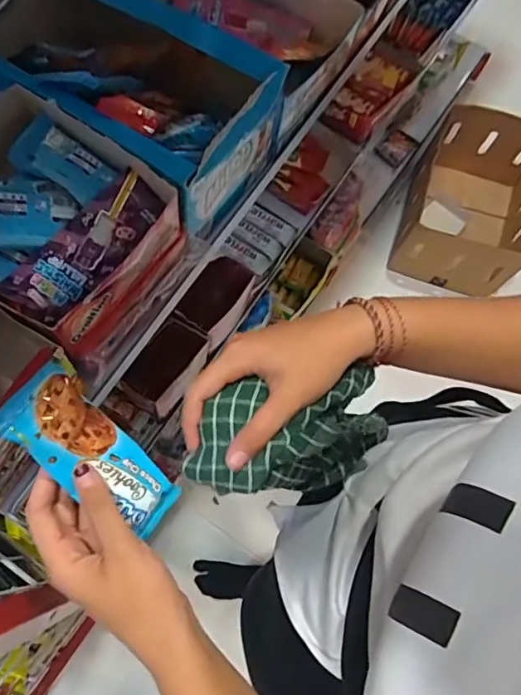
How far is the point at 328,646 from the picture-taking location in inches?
14.07

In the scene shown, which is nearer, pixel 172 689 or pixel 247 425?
pixel 172 689

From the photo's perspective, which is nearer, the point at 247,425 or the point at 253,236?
the point at 247,425

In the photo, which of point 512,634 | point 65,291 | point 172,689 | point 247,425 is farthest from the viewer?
point 65,291

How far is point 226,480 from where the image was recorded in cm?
35.3

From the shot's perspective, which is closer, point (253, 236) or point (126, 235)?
point (126, 235)

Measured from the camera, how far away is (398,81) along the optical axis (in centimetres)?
105.3

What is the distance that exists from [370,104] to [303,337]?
31.50 inches

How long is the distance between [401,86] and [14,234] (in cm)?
87.3

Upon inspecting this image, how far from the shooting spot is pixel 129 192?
1.408ft

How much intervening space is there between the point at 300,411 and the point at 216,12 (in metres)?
0.45

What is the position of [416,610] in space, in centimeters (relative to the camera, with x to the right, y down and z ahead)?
(6.8, 12.0, 23.8)

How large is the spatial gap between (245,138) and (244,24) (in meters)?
0.21

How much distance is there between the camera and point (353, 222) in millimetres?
1358

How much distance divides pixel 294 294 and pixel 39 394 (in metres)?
1.08

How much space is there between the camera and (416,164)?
1.54 meters

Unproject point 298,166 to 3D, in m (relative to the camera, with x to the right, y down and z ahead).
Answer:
(0.056, -0.319, 1.018)

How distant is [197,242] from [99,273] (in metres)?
0.10

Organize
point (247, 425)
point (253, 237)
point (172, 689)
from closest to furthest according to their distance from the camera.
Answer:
point (172, 689), point (247, 425), point (253, 237)

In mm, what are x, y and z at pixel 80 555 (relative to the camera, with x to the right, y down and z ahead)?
(-105, 122, 282)

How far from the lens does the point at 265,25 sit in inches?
23.02

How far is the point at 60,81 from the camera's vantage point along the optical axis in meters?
0.44

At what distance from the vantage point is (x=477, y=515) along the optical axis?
0.25m
